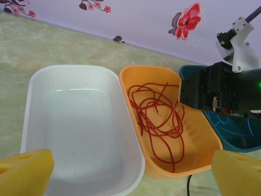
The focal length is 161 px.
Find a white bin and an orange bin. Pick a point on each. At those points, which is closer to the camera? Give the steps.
White bin: at (30, 122), depth ≈ 23.5 cm
Orange bin: at (204, 134), depth ≈ 32.6 cm
Compare the depths: 23.5 < 32.6
Closer: white bin
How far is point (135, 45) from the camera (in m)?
0.574
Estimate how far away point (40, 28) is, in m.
0.470
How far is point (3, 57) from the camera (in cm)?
36.6
